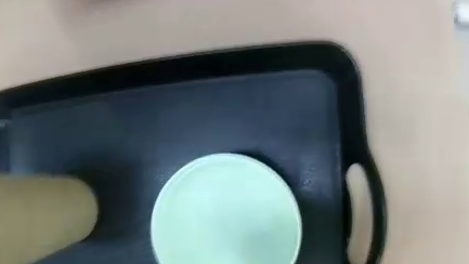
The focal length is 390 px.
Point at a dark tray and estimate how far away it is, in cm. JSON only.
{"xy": [120, 126], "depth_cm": 37.2}
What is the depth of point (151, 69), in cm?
34.3
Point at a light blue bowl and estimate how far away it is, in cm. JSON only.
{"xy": [226, 222], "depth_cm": 29.6}
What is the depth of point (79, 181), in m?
0.378
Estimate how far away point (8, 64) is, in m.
0.412
